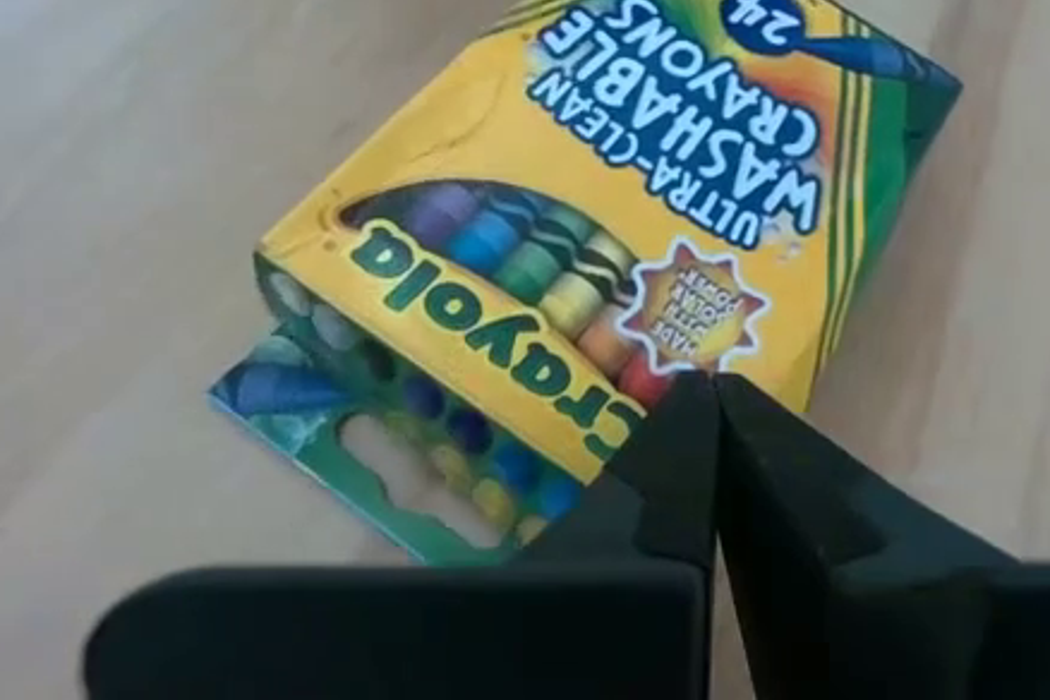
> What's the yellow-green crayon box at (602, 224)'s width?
4.3 in
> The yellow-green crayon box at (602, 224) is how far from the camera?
4.8 in
